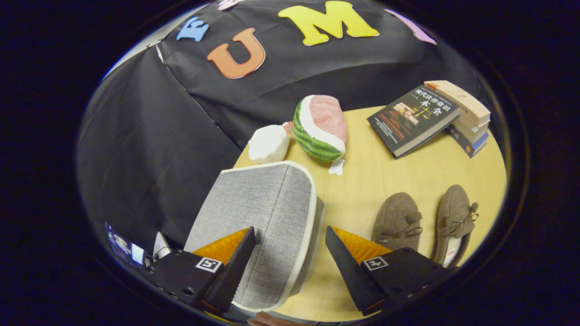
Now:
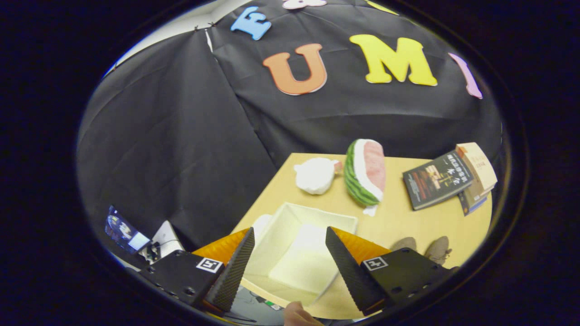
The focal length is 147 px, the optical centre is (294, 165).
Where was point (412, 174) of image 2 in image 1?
[379, 117]
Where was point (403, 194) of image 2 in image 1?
[374, 141]
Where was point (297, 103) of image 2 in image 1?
[245, 83]
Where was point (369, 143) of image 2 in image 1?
[317, 97]
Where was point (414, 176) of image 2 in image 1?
[381, 118]
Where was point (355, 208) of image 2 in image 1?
[318, 169]
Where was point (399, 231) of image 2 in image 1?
[383, 187]
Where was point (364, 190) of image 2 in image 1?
[316, 141]
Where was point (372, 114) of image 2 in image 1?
[319, 74]
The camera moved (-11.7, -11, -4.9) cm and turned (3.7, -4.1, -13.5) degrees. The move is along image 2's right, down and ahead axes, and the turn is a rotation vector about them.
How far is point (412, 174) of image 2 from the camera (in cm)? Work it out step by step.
In image 1: (379, 117)
Lens distortion: too large to triangulate
Depth ≈ 39.9 cm
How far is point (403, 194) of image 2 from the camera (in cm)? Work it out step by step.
In image 1: (374, 141)
Lens distortion: too large to triangulate
Depth ≈ 41.0 cm
